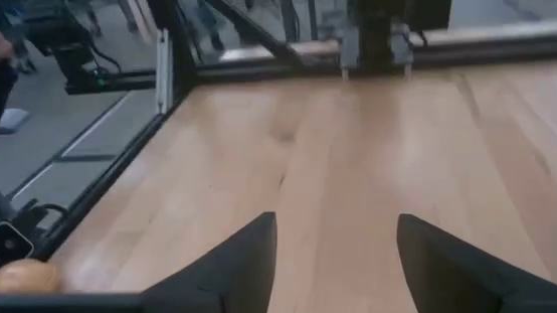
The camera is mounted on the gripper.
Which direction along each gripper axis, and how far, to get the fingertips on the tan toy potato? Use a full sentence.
Measured from the fingertips in the gripper frame, the tan toy potato lies 25.8 centimetres to the left, 12.3 centimetres down and 13.9 centimetres forward.

